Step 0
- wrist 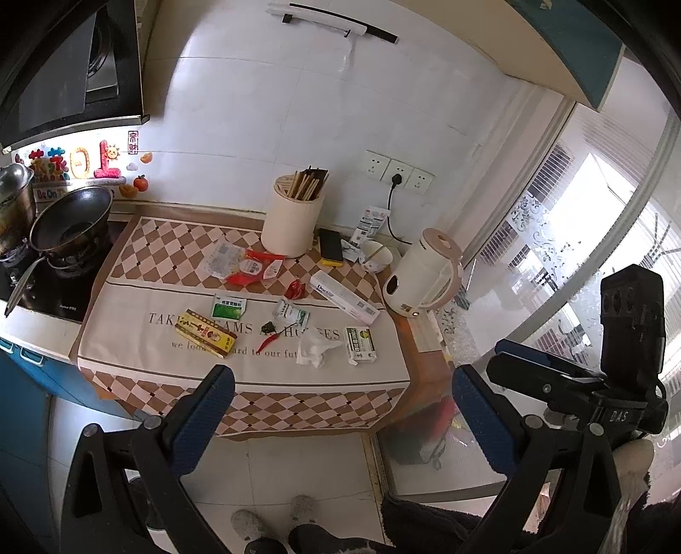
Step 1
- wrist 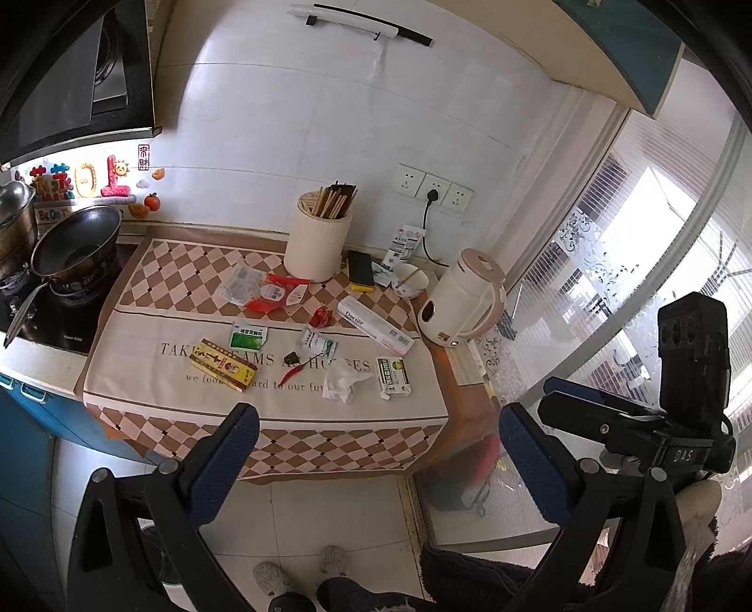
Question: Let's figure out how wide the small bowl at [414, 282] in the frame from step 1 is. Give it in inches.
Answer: 4.2 inches

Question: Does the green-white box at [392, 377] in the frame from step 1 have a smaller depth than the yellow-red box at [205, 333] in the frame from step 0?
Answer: nope

